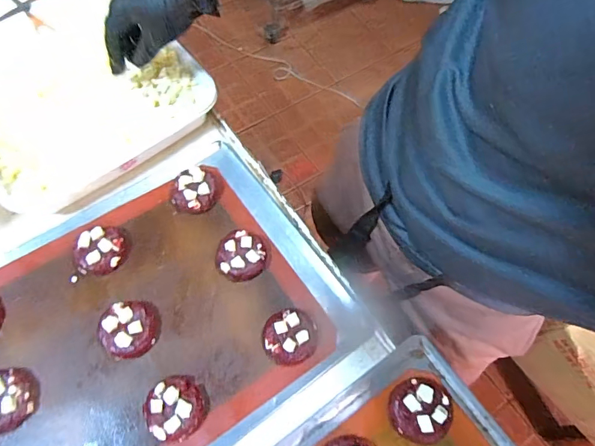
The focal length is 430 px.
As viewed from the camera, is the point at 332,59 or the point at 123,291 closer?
the point at 123,291

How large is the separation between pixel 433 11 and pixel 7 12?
1792mm

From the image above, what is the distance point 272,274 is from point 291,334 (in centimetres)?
8.8

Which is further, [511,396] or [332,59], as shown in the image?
[332,59]

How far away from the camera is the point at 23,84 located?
60.0 centimetres

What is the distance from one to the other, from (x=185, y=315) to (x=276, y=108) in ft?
4.417

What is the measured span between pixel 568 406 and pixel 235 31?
1.634 metres

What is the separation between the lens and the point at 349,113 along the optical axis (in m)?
1.635

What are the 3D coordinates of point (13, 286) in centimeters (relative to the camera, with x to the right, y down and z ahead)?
(-33.4, 7.5, 49.0)

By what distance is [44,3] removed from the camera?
67.3 cm

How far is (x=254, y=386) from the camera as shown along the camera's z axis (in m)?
0.472

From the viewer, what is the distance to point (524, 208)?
0.274 m

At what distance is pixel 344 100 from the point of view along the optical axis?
165.7cm

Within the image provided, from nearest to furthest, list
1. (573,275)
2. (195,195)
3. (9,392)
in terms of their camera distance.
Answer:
1. (573,275)
2. (9,392)
3. (195,195)

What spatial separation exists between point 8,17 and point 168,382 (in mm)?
629

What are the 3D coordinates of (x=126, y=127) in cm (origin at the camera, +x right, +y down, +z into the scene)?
(-21.8, -12.1, 53.5)

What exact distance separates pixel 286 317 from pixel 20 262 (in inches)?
12.95

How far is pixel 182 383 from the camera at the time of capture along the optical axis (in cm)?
46.2

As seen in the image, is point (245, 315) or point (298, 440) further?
point (245, 315)

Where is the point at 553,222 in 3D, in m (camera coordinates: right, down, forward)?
(0.149, 0.000, 0.260)

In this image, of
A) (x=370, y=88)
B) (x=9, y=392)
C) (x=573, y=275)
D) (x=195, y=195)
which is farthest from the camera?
(x=370, y=88)

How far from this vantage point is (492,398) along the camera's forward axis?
1.290m

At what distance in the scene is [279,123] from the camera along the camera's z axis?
5.243 feet
